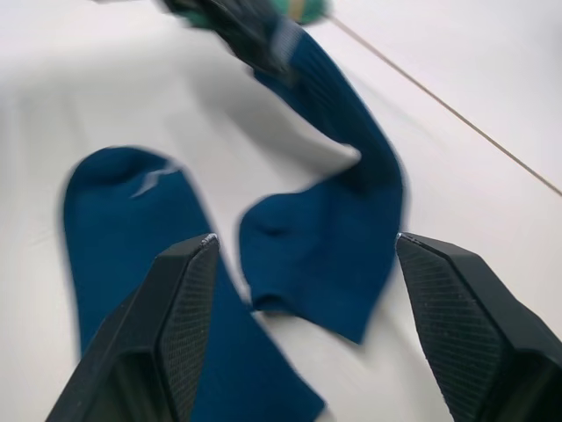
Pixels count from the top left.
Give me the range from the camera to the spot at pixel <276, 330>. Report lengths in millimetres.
It's 175 mm away.

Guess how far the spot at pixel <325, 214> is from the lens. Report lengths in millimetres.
Maybe 216 mm.

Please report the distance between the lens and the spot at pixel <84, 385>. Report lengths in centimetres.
5.5 cm from the camera.

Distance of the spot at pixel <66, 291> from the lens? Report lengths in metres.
The spot at pixel <66, 291> sits about 0.193 m away.

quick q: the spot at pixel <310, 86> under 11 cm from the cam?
nope

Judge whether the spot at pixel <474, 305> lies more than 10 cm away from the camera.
nope

